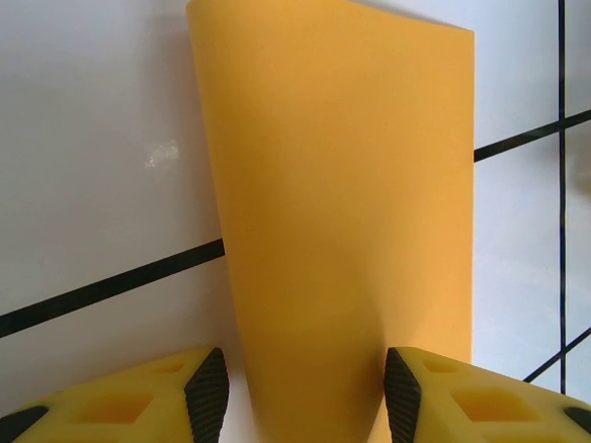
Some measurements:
Along the viewing direction, how far away is the surface at (132, 367)? (in inches)
Answer:
3.3 in, roughly.
Range to the surface at (8, 106)? (in inches)
Answer:
Approximately 2.6 in.
Kindly provide the distance between the surface at (132, 367) and the surface at (8, 106). (in inches)
Answer:
About 2.2 in.
Camera-to-surface at (570, 185) range? (in inches)
Answer:
I'd estimate 6.1 in.
Distance from camera to the surface at (361, 330): does it exceed 2 in? True or false?
Answer:
True
What's the straight distance from the surface at (176, 333) over to the surface at (333, 25)? (in inches)
Answer:
It comes to 2.8 in.
